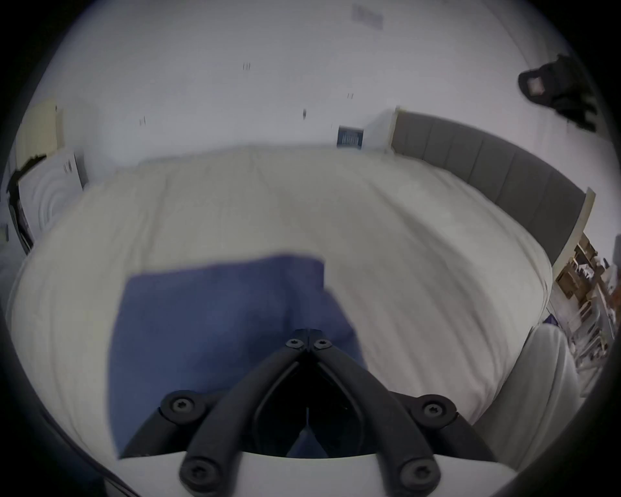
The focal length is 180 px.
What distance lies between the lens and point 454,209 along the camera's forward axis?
1.367ft

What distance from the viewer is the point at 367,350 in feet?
0.52

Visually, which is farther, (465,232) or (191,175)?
(191,175)

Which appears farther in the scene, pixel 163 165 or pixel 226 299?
pixel 163 165

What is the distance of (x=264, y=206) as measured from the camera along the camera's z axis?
332mm

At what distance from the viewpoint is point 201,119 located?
73.0cm

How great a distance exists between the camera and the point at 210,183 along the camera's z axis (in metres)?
0.41

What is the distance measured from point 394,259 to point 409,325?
0.11 meters

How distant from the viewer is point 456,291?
21.3 centimetres

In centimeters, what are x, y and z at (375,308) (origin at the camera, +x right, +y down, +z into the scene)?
(7.5, 6.8, 19.7)

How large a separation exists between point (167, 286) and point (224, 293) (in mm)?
77

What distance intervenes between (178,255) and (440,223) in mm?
514

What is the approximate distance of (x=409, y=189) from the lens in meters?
0.47

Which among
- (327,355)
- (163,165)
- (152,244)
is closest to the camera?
(327,355)

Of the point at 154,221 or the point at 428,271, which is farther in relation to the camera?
the point at 154,221

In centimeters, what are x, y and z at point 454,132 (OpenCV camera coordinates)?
(63.7, -52.2, 54.1)

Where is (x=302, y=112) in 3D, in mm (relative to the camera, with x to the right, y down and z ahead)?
(-50, -798, 878)

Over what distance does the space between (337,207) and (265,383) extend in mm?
329

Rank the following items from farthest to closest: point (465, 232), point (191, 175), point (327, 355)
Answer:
point (191, 175)
point (465, 232)
point (327, 355)

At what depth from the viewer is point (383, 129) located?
104.9cm

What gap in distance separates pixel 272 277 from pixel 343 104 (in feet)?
3.86

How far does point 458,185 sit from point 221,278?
823mm

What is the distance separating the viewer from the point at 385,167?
1.998 feet
